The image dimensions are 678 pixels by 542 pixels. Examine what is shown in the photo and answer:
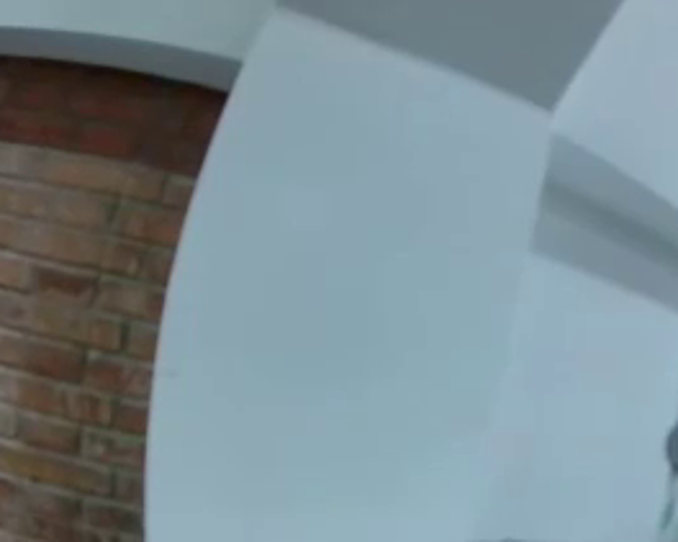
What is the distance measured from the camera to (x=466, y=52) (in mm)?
465

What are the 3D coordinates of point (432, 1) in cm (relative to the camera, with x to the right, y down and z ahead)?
(8.7, -33.1, 43.6)

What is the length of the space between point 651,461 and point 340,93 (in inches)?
37.99

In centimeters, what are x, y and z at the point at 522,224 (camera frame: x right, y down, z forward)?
(23.0, -6.8, 46.6)

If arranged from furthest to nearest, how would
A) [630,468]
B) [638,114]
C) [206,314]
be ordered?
[630,468] → [638,114] → [206,314]

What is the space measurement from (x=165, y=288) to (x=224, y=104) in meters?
0.290

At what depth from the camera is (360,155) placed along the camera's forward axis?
462 millimetres

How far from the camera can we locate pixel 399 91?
1.555 feet

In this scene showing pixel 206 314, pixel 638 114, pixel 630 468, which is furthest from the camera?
pixel 630 468

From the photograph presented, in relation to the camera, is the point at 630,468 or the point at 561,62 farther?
the point at 630,468

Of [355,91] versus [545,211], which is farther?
[545,211]

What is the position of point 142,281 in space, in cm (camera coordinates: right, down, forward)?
(-29.7, 0.8, 61.2)

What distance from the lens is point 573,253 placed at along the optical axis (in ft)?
2.151

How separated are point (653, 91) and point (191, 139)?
80.1 cm

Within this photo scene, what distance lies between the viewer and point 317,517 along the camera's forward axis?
412 mm

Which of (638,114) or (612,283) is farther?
(612,283)

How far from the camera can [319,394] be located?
43.0 centimetres

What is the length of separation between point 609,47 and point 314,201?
591 millimetres

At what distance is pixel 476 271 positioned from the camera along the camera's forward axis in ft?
1.490

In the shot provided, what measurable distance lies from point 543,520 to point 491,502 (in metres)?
0.140

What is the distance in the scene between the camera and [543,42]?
1.417 feet

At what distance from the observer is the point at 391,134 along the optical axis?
1.532ft

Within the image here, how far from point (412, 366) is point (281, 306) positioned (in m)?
0.160
